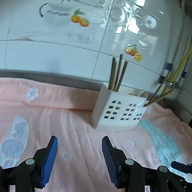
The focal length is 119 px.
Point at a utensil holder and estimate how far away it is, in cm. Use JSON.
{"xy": [119, 111], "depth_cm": 35.3}
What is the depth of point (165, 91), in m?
0.541
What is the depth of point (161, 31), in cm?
35.2
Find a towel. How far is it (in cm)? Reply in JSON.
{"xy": [59, 123], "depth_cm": 36.2}
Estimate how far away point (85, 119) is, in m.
0.412
